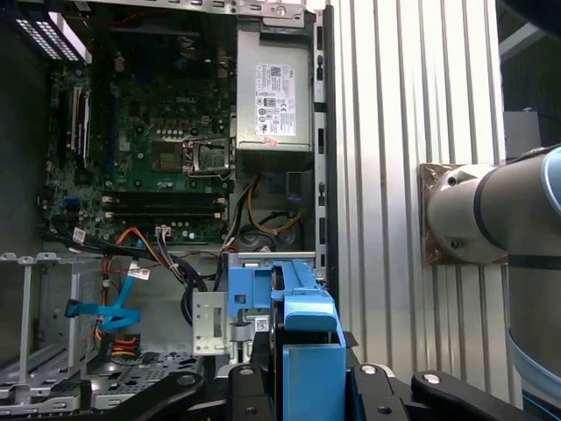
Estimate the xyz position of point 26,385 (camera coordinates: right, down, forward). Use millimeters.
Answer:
(-229, 156, 313)

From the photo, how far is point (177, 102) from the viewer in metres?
0.490

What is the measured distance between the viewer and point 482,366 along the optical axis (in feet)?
1.770

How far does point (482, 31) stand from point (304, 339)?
2.227 ft

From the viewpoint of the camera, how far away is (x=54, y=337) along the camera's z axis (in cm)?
45.5

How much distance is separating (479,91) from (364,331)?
1.435 ft

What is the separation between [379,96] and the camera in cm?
55.4

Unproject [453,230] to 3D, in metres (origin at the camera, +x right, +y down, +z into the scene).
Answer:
(0.250, 0.022, 0.494)

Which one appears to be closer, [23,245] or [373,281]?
[23,245]

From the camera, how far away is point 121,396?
0.312 m

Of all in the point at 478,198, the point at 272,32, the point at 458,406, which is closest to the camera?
the point at 458,406

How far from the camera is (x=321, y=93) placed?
0.361m

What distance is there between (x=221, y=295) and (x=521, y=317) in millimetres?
334

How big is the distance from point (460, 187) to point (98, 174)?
50.0 cm

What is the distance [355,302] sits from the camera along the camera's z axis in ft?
1.714

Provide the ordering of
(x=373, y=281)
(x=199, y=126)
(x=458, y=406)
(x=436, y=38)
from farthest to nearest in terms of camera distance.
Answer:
(x=436, y=38) > (x=373, y=281) > (x=199, y=126) > (x=458, y=406)

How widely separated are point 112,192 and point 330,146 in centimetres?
29.3

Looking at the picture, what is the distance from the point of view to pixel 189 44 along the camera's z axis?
38.0 cm

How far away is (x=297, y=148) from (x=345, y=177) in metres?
0.193

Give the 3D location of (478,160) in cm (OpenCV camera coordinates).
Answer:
(32.7, -8.9, 56.5)

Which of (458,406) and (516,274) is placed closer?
(458,406)

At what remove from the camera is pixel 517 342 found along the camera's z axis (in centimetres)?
38.9

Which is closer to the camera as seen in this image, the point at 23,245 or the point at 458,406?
the point at 458,406
